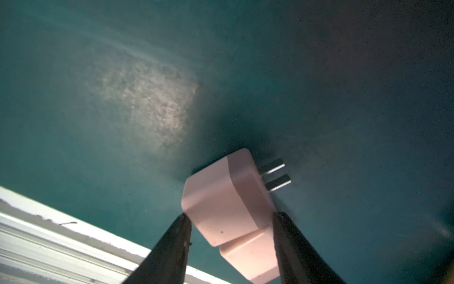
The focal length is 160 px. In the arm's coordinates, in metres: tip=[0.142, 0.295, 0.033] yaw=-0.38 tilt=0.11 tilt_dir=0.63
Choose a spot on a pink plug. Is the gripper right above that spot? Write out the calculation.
Pink plug: pixel (221, 194)
Where the gripper would land: (226, 229)
Offset right in the picture ≈ -0.003 m
Offset up in the picture ≈ 0.024 m
Picture right, in the arm's axes = (cos(yaw), sin(yaw)) = (cos(-0.38), sin(-0.38)) = (0.929, -0.371)
Picture up, in the arm's axes = (-sin(yaw), cos(yaw)) = (0.371, 0.929)
Move = offset right * picture right + offset up * picture up = -0.003 * (0.929, -0.371) + 0.024 * (0.371, 0.929) = (0.006, 0.023) m
New position = tip + move = (0.142, 0.295) + (0.006, 0.023) = (0.148, 0.318) m
Length of the move = sqrt(0.006^2 + 0.023^2) = 0.024 m
Lined up (within 0.02 m)? 0.024 >= 0.02, so no
